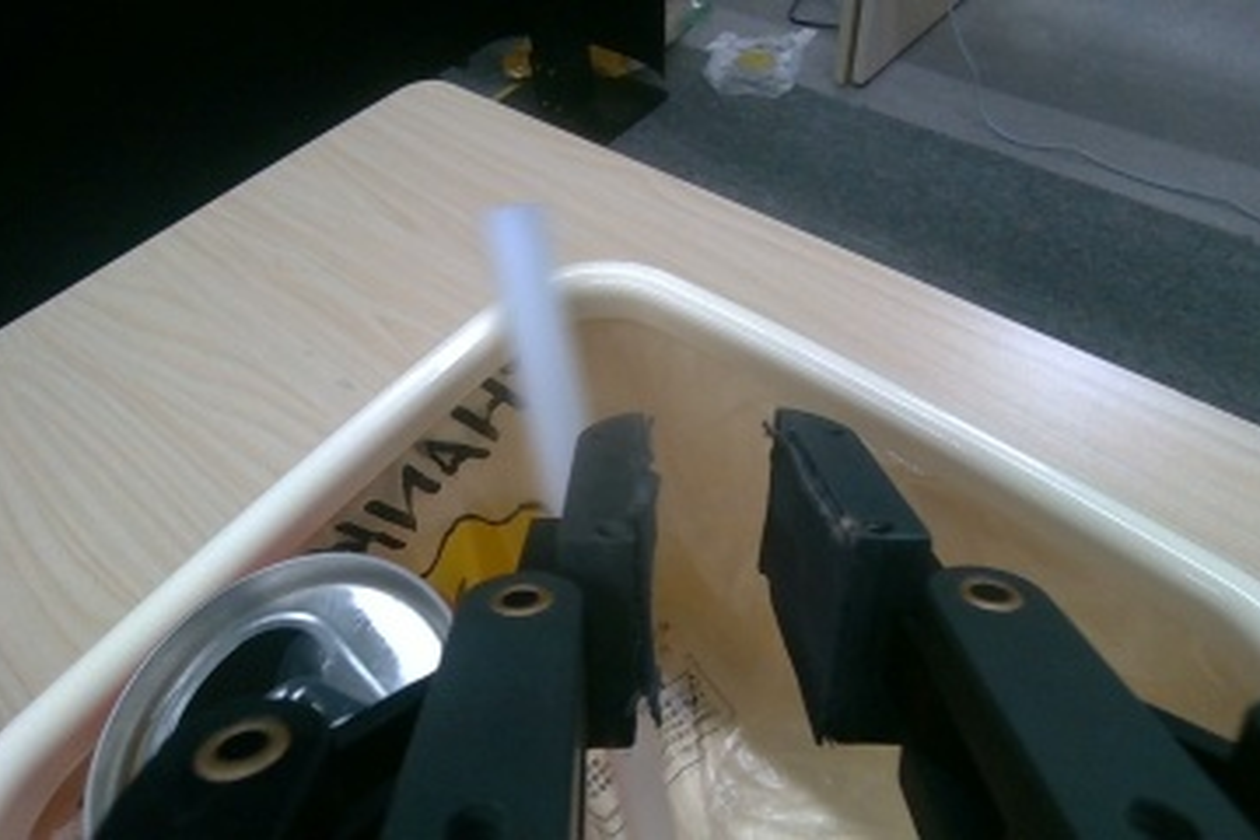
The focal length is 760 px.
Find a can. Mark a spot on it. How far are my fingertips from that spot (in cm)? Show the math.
Where the fingertips would meet: at (699, 464), depth ≈ 11.2 cm
Can: at (323, 631), depth ≈ 11.6 cm
Ahead = object depth - fingertip depth = 11.6 - 11.2 = 0.4 cm
Right of the fingertips ≈ -5.7 cm
Down from the fingertips ≈ 2.6 cm
Distance = sqrt(ahead^2 + right^2 + down^2) = sqrt(0.4^2 + (-5.7)^2 + 2.6^2) = 6.3 cm
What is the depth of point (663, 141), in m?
1.52
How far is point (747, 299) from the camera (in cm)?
36.4
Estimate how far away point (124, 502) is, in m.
0.32
